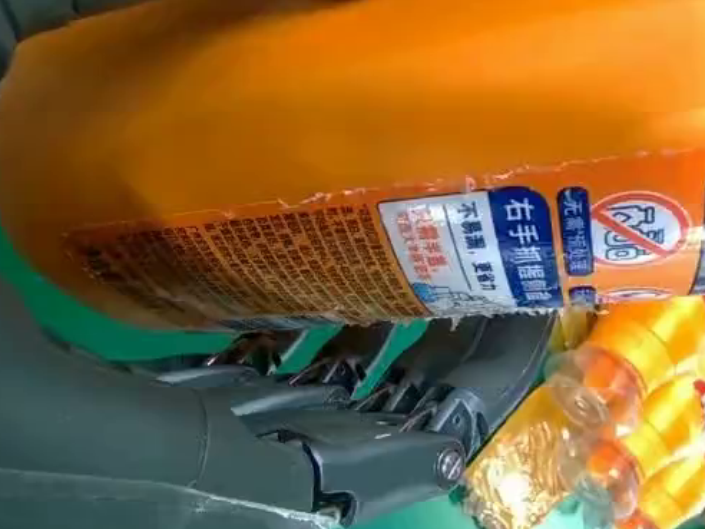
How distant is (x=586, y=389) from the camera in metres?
0.376

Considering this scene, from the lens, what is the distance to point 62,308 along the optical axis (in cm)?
24.5

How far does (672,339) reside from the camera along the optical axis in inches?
14.66

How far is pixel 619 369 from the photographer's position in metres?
0.369

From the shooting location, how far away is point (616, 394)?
1.214 feet
